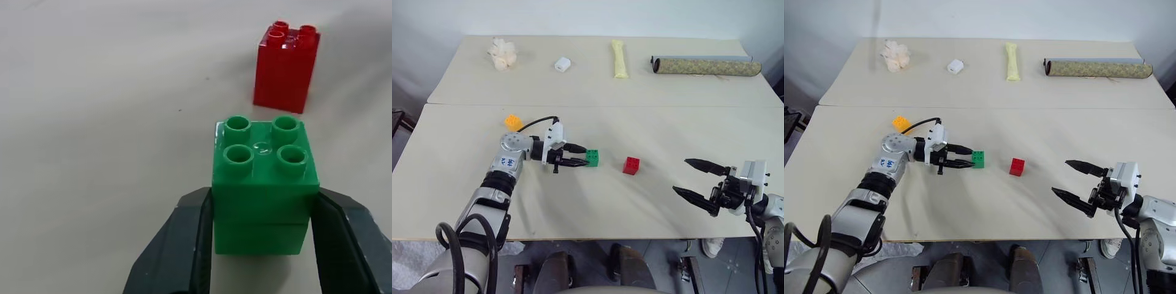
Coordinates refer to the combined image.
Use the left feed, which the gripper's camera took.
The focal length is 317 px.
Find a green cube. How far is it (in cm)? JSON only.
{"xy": [265, 178], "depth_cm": 9.3}
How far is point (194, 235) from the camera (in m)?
0.069
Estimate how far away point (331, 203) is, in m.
0.086
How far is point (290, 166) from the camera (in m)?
0.091
